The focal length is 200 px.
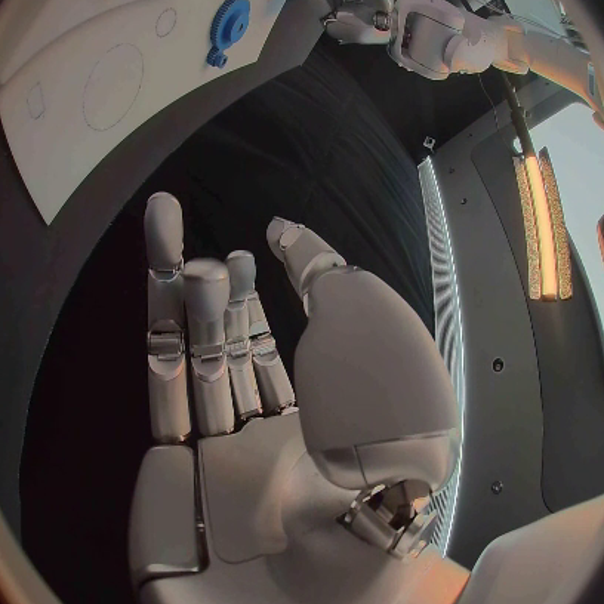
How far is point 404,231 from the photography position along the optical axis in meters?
1.576

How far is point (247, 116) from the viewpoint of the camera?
781mm

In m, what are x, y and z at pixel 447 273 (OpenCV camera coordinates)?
(1.434, -0.221, 1.649)

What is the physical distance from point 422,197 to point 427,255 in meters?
0.874

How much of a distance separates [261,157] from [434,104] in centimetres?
264.1

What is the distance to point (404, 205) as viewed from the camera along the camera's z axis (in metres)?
1.728

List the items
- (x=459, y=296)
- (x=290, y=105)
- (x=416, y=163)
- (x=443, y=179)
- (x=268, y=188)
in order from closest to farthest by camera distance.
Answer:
(x=268, y=188) → (x=290, y=105) → (x=459, y=296) → (x=443, y=179) → (x=416, y=163)

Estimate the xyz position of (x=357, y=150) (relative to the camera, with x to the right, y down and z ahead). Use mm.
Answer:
(435, -943, 1345)

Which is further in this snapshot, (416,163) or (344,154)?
(416,163)

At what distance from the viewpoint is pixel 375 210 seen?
51.20 inches

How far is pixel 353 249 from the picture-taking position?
3.455 feet

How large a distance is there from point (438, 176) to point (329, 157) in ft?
6.663

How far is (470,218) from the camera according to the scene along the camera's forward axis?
1.527m

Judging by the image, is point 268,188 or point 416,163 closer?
point 268,188

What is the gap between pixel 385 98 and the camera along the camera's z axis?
1.906m

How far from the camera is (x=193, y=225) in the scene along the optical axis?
1.827ft

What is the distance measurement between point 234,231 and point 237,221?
0.038 metres

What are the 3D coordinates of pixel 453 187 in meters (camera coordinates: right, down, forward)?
(1.806, -1.080, 1.813)

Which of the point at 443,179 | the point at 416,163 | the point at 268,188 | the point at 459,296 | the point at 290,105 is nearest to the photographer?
the point at 268,188

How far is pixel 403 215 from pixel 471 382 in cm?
127.3

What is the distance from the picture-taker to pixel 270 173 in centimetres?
80.1

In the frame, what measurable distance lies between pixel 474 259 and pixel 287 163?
1.728 m

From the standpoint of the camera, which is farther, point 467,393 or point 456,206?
point 456,206
